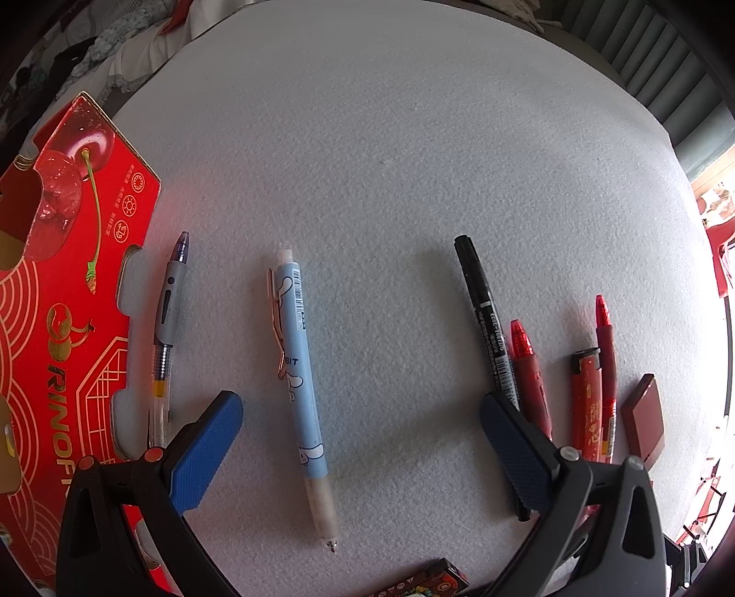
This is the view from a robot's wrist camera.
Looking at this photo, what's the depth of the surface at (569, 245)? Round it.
0.13 m
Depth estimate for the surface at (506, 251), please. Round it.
0.13 m
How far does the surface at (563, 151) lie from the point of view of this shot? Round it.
0.14 m
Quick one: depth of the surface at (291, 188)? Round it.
0.14 m
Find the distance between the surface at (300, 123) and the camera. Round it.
0.15 m
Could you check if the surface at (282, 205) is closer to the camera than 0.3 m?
yes
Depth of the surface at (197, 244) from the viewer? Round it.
0.14 m
